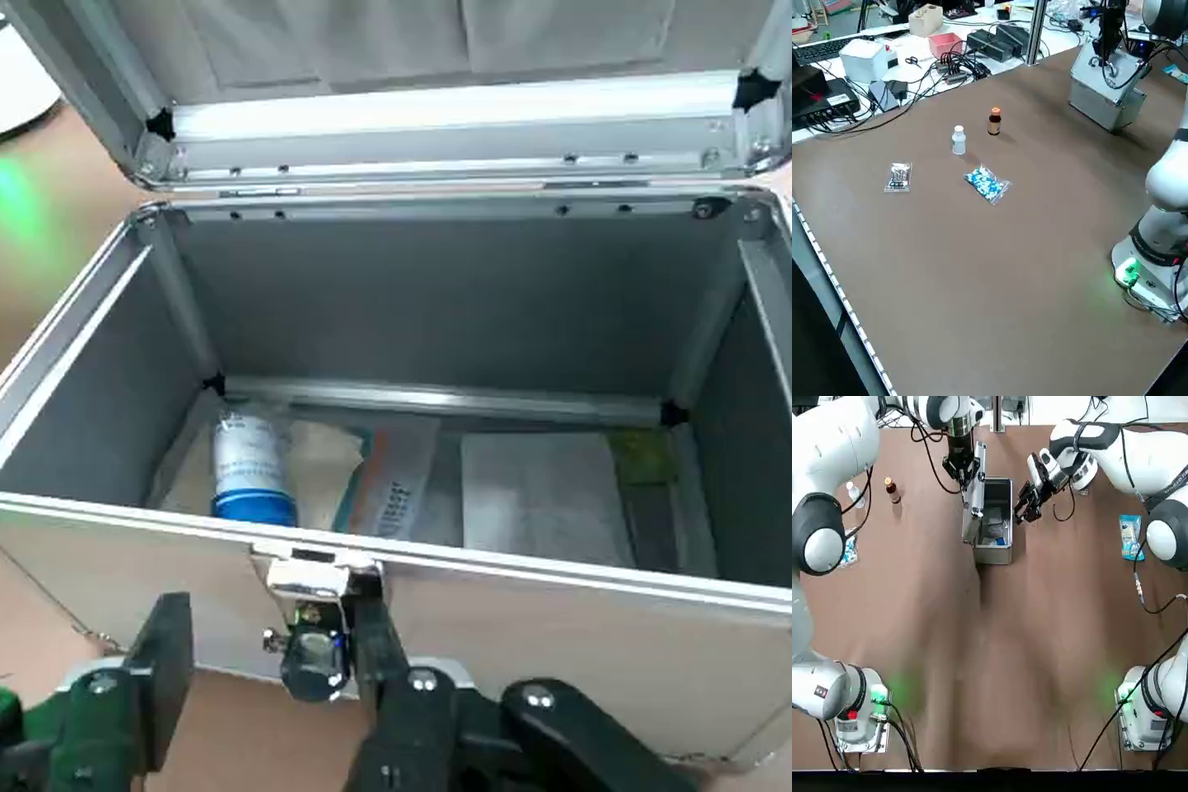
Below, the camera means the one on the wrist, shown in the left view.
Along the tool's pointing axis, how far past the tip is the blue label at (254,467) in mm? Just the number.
112
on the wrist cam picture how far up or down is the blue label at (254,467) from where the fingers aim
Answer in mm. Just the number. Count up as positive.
13
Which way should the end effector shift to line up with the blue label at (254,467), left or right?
left
